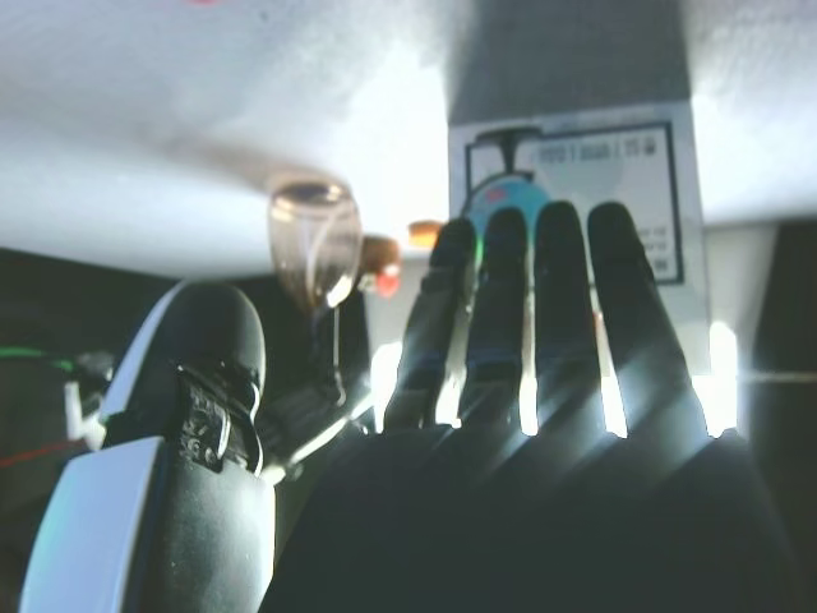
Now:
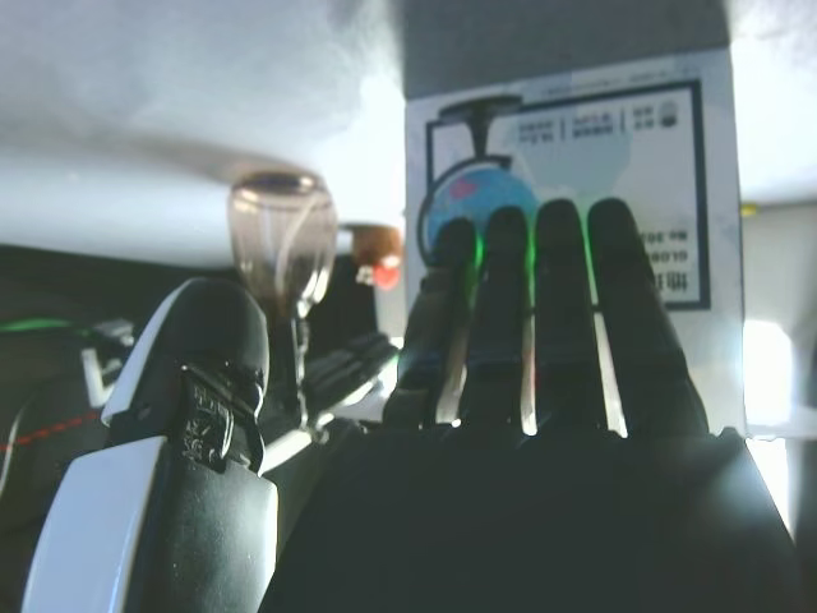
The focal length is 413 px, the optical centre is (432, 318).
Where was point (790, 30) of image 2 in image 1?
[732, 88]
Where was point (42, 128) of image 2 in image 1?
[127, 130]
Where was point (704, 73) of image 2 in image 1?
[673, 117]
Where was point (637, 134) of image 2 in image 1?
[627, 159]
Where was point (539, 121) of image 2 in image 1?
[555, 147]
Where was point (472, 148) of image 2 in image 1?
[503, 165]
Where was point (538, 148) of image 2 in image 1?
[554, 167]
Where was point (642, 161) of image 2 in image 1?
[632, 178]
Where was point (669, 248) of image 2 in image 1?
[653, 241]
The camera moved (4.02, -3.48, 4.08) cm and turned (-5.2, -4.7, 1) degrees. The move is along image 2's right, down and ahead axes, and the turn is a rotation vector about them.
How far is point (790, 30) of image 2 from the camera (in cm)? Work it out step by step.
Match in image 1: (732, 88)
Lens distortion: too large to triangulate
Estimated depth ≈ 14.8 cm
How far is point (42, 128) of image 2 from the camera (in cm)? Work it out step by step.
Match in image 1: (127, 130)
Lens distortion: too large to triangulate
Estimated depth ≈ 22.1 cm
